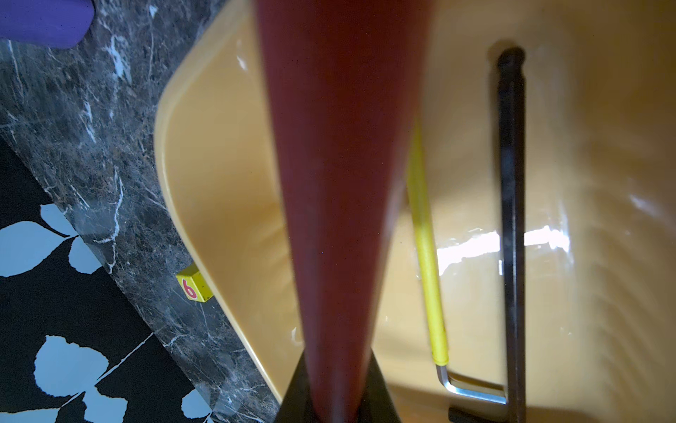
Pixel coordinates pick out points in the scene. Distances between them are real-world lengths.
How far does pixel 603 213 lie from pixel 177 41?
24.2 centimetres

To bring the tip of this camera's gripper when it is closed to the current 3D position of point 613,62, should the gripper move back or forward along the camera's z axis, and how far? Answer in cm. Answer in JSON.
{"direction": "back", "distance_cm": 2.3}

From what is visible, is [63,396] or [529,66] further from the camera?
[63,396]

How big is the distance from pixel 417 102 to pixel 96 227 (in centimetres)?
52.8

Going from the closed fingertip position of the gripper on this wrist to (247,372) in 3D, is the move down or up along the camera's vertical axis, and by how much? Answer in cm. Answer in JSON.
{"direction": "down", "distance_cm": 15.0}

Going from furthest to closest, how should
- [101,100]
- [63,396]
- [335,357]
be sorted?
1. [63,396]
2. [101,100]
3. [335,357]

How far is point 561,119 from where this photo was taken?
3.30 inches

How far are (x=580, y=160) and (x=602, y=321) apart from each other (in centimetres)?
7.0

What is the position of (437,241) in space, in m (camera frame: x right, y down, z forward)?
(0.054, 0.013, 0.124)

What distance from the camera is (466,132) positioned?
0.325 ft

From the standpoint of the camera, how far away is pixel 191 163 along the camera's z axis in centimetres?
10.2

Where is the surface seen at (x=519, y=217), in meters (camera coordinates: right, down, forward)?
(0.079, 0.001, 0.101)

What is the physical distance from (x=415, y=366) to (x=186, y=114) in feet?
0.639

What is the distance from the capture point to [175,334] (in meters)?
0.416

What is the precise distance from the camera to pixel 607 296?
0.100m

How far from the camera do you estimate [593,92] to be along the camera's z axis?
0.077m

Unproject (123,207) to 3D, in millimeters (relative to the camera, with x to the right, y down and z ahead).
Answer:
(-273, -10, 306)

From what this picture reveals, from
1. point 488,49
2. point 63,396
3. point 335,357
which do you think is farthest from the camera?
point 63,396

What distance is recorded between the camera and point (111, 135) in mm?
249

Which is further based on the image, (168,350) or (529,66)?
(168,350)

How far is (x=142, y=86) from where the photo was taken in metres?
0.192

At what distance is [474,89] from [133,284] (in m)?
0.553

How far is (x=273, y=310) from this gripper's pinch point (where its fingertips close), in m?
0.053

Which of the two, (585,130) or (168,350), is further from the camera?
(168,350)

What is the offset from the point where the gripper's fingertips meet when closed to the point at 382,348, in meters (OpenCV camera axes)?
(0.036, 0.042, 0.082)

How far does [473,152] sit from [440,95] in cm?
2.6

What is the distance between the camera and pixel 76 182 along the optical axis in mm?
351
